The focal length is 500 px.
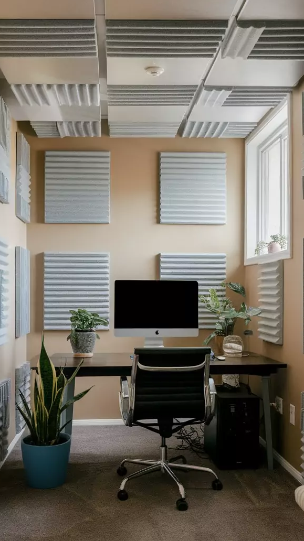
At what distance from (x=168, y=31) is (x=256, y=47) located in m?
0.54

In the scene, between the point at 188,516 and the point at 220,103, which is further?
the point at 220,103

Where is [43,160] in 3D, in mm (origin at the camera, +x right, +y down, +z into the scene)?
(-1035, -1051, 4828)

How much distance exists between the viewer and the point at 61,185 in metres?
4.78

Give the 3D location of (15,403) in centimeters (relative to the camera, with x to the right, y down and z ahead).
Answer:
(-107, 105, 388)

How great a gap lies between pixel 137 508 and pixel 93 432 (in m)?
1.62

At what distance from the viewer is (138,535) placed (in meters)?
2.60

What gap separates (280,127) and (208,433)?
8.38ft

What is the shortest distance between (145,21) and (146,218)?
2.33 metres

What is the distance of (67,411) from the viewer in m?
3.77

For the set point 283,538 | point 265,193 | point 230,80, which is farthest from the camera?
point 265,193

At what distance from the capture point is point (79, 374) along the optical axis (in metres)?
3.48

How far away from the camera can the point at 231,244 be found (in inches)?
192

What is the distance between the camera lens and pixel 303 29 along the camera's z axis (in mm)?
2731

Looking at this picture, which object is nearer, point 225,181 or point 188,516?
point 188,516

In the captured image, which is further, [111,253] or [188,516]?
[111,253]

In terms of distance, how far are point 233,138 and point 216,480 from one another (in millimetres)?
3181

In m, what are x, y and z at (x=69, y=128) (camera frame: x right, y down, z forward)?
(-0.73, -1.26, 4.48)

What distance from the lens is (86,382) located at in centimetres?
476

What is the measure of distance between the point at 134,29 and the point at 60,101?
1.20 meters

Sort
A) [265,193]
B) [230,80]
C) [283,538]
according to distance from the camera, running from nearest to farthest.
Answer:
[283,538], [230,80], [265,193]

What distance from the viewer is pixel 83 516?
111 inches

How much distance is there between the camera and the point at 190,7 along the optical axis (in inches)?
101
